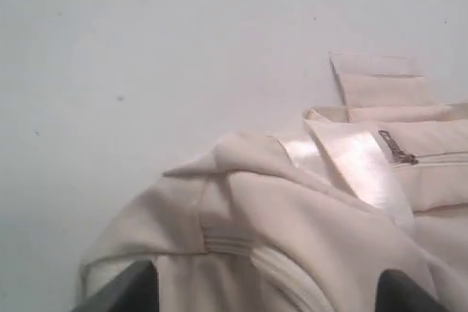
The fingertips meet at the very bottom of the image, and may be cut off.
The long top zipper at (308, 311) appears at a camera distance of 16.2 cm.
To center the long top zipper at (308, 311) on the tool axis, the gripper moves 1.4 cm right and 2.9 cm down.
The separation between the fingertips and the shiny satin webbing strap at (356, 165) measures 15.7 cm.
